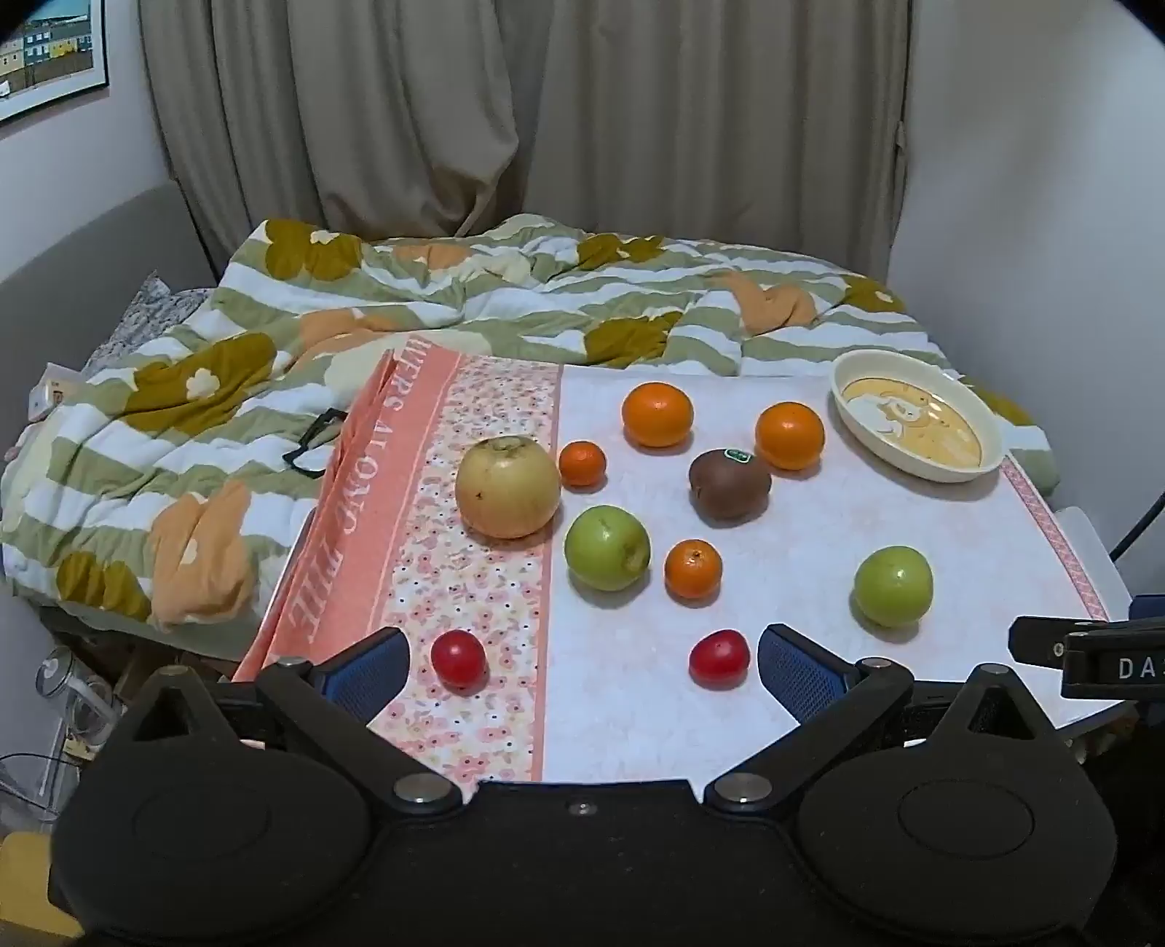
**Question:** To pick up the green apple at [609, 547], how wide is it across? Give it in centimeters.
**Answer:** 5.2 cm

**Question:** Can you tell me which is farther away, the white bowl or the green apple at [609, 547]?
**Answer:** The white bowl

